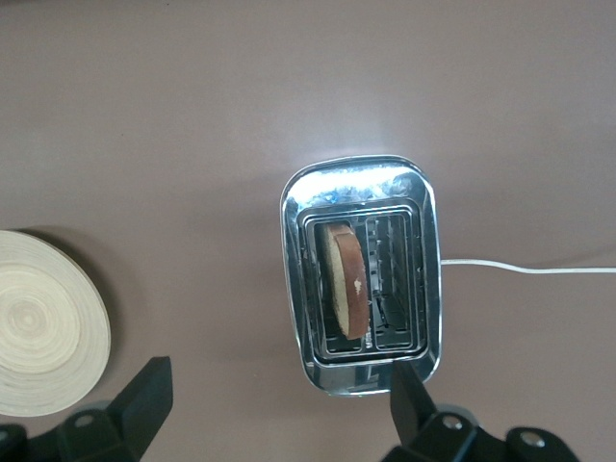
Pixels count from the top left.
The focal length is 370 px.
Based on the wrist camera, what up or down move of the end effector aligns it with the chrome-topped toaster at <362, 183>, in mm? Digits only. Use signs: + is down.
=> -84
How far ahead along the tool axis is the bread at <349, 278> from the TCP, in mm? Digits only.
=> 159
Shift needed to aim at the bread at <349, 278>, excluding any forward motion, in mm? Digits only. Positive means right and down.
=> +46, -1
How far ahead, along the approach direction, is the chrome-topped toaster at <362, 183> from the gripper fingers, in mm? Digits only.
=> 203
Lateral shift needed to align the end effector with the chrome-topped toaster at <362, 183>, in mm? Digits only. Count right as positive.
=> +62
